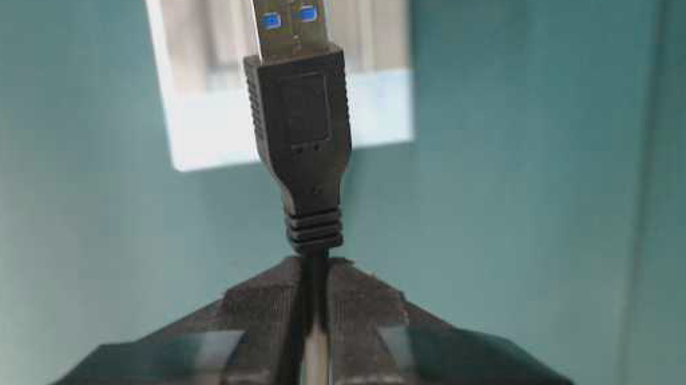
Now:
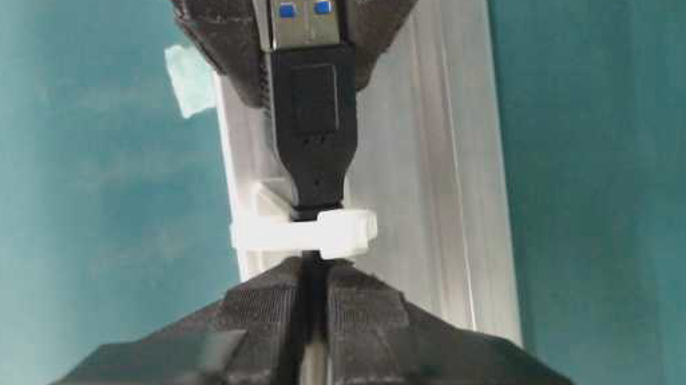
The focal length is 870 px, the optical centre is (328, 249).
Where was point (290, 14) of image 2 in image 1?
moved
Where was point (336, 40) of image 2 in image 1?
moved
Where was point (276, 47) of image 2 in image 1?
moved
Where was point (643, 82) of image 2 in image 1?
out of view
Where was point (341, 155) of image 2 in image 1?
moved
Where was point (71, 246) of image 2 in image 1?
out of view
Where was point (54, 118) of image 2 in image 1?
out of view
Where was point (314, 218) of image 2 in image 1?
moved
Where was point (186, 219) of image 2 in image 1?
out of view
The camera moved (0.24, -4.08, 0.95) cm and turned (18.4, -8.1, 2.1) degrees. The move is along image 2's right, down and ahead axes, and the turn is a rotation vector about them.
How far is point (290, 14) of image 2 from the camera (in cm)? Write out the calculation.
In image 1: it moved, so can't triangulate
Depth by eye ≈ 15.6 cm
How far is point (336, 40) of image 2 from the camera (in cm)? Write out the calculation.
In image 1: it moved, so can't triangulate
Depth by eye ≈ 15.7 cm
